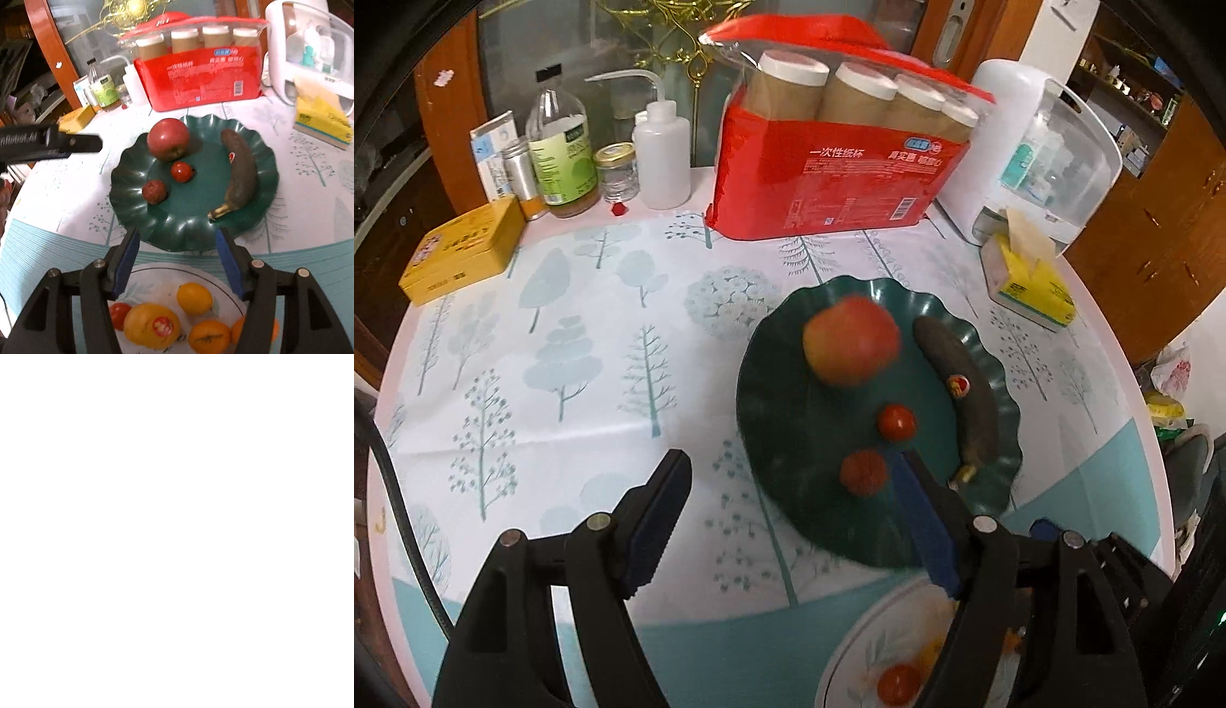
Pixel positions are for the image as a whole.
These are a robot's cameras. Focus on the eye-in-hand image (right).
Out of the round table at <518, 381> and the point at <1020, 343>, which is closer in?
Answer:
round table at <518, 381>
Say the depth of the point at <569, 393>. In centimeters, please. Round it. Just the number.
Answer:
22
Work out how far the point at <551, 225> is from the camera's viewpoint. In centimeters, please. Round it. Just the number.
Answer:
31
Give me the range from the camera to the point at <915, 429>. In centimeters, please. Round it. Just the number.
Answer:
23
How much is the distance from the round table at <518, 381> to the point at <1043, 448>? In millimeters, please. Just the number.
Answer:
503
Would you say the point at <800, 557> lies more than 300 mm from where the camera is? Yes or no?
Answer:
no
